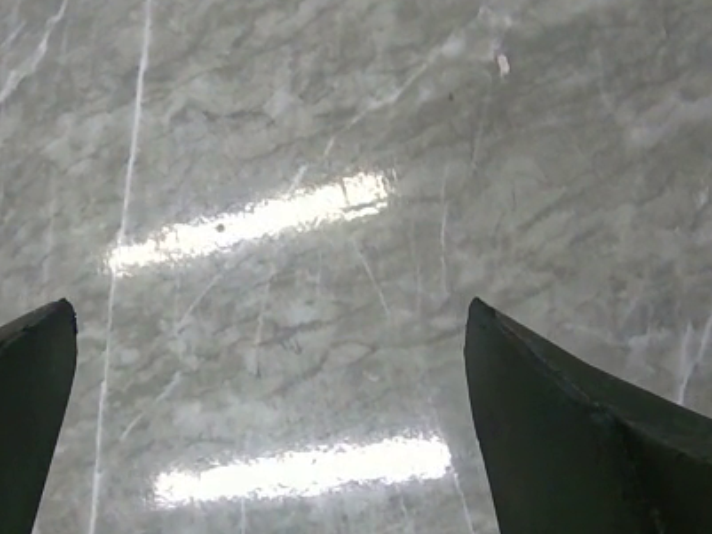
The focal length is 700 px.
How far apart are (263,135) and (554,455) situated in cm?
21.0

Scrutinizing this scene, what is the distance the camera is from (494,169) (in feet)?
0.844

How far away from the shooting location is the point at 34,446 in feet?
0.405

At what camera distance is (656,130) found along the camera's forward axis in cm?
24.1

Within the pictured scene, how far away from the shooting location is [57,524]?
326mm

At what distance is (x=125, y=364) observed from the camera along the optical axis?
30.9 centimetres

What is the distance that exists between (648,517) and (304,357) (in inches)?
8.42

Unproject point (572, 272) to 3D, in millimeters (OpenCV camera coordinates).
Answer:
(75, 2, 251)

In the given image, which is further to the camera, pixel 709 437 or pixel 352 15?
pixel 352 15

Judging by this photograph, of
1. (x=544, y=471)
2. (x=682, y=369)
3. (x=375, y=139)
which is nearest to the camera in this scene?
(x=544, y=471)

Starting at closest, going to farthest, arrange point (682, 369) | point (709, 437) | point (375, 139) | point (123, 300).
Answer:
1. point (709, 437)
2. point (682, 369)
3. point (375, 139)
4. point (123, 300)

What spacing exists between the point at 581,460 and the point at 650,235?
0.559 feet

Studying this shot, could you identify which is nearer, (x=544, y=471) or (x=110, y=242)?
(x=544, y=471)

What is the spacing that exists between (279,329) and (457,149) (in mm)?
100

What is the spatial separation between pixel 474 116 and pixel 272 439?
152 millimetres

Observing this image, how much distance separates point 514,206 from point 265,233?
0.324 ft

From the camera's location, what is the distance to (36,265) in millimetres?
322

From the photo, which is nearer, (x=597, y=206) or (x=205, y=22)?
(x=597, y=206)

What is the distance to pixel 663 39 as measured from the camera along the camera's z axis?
23.9 centimetres

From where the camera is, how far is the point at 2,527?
0.110 m

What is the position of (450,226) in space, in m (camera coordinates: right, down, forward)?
(0.034, -0.015, 0.263)

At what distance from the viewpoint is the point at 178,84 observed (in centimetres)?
29.4

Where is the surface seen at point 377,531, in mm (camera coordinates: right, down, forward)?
(8, 103, 278)
